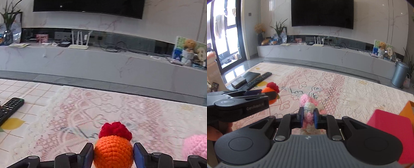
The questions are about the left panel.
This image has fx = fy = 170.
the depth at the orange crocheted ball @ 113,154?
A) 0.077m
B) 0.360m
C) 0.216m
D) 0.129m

D) 0.129m

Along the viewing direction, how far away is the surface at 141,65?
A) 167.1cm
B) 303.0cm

A) 167.1cm

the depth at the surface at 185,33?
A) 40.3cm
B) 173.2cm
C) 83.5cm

B) 173.2cm

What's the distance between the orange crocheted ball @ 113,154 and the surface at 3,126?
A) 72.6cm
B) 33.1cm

B) 33.1cm

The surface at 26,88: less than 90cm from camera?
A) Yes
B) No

A) Yes

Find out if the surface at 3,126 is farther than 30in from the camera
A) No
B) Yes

A) No

